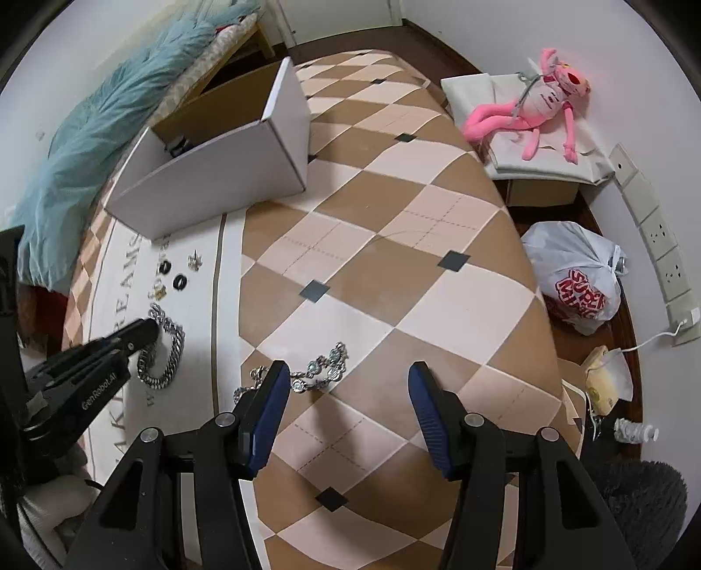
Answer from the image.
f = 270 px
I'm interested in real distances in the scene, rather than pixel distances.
I'd like to know the distance between the point at x=419, y=90 and the point at x=344, y=289.
228mm or so.
distance from the point at x=375, y=173 to the point at x=524, y=97?
That's roughly 622mm.
How far from the camera would you say the point at x=344, y=289 is?
Somewhere near 156mm.
Any idea how far the point at x=222, y=361 is from the point at x=202, y=125?
Approximately 244mm.
distance camera the point at x=202, y=125
The point at x=202, y=125 sits about 213mm away.
How far away does the point at x=222, y=361 sit from the point where this was shot?
Roughly 159mm.
Give me the depth of the point at x=419, y=90.
Roughly 210mm.
